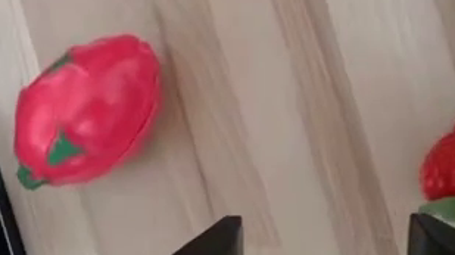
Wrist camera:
At a 2.3 cm opening, is the red fruit at (89, 103) too wide for the gripper fingers? (Y/N) Answer: Y
Centring the red fruit at (89, 103) horizontally in the frame: does it need to travel right or left? Answer: right
